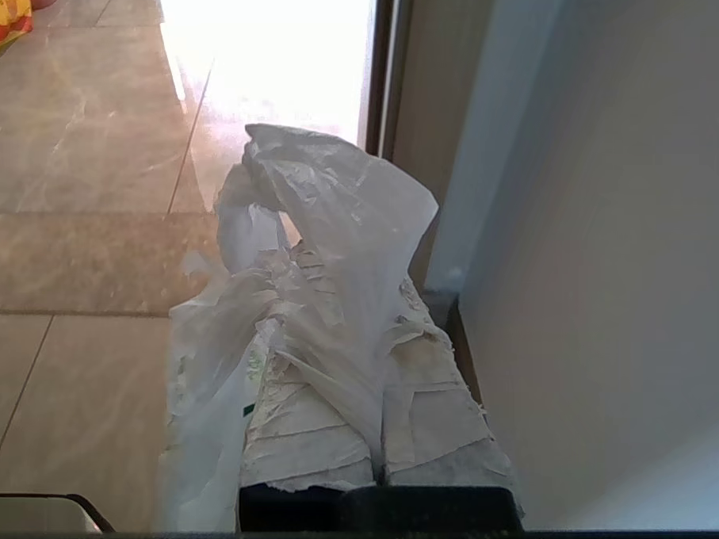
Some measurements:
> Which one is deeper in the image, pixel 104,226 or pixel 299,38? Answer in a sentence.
Comparing pixel 104,226 and pixel 299,38, the more distant object is pixel 299,38.
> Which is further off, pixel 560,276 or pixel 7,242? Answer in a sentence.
Comparing pixel 560,276 with pixel 7,242, the object at greater depth is pixel 7,242.
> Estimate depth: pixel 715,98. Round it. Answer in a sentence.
The camera is separated from pixel 715,98 by 0.32 m.
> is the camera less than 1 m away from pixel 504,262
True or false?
True.
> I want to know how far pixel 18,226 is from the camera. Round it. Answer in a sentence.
The camera is separated from pixel 18,226 by 0.96 m.
